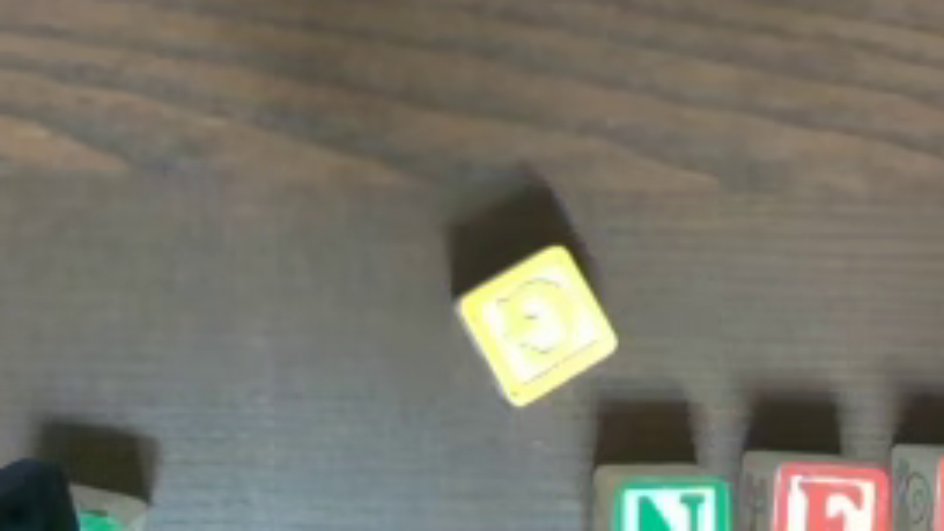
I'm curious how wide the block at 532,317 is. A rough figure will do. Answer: That'd be about 3 cm.
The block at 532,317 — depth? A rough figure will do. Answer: 28 cm or so.
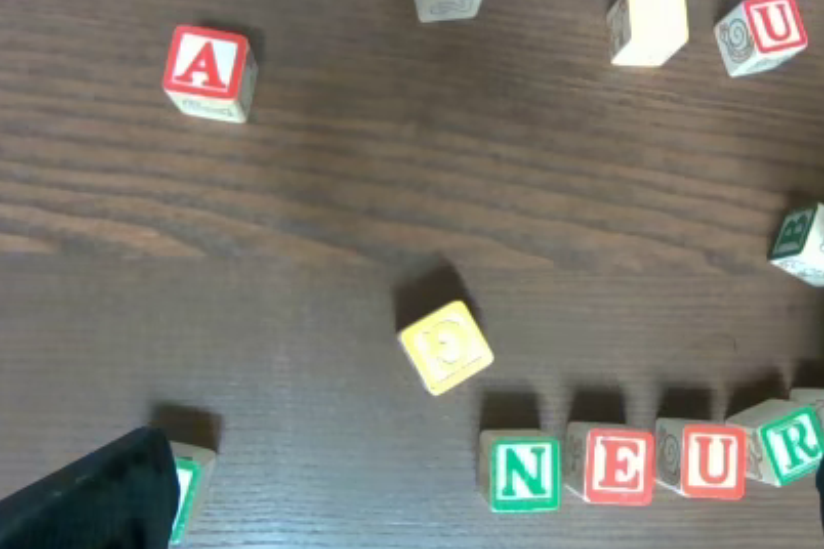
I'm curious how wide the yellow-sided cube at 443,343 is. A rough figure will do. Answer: That'd be about 3 cm.
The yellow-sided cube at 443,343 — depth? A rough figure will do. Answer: 28 cm or so.
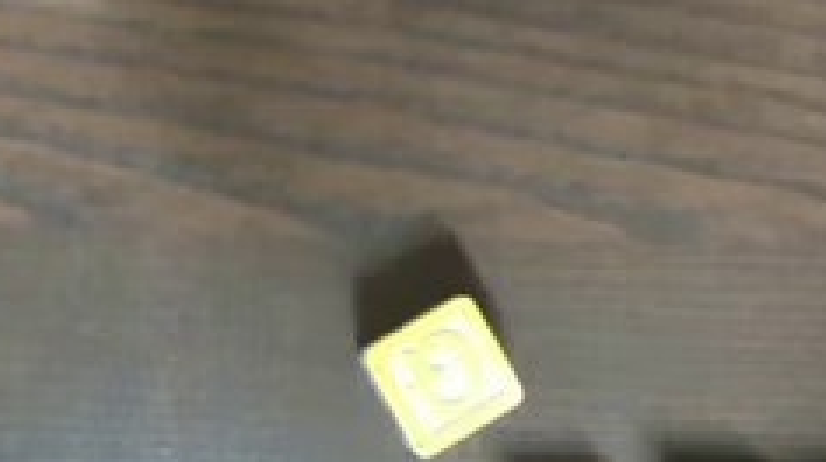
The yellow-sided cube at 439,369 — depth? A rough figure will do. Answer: 28 cm or so.
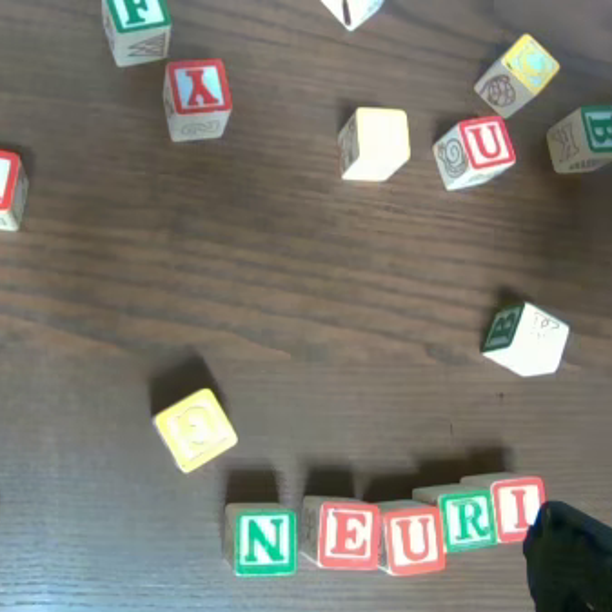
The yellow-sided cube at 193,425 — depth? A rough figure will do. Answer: 28 cm or so.
